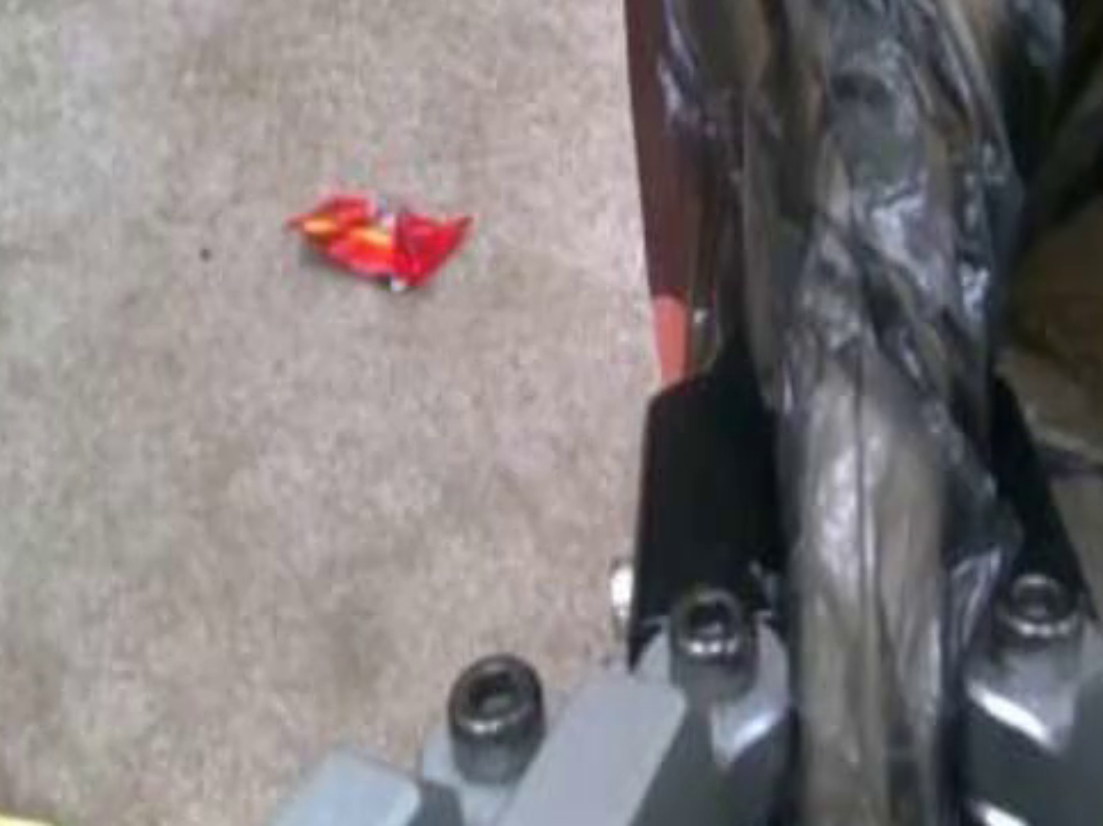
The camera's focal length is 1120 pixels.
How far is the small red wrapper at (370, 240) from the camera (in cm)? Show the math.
Real span ≈ 7.4 cm
Edges: (288, 223), (452, 257)
Span in pixels = √((452 - 288)² + (257 - 223)²) = 167 px
Depth = focal length · real span / span in pixels = 1120 · 7.4 / 167 = 49.6 cm
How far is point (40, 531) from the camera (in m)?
0.436
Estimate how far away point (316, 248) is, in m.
0.517
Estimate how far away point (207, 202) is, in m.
0.527
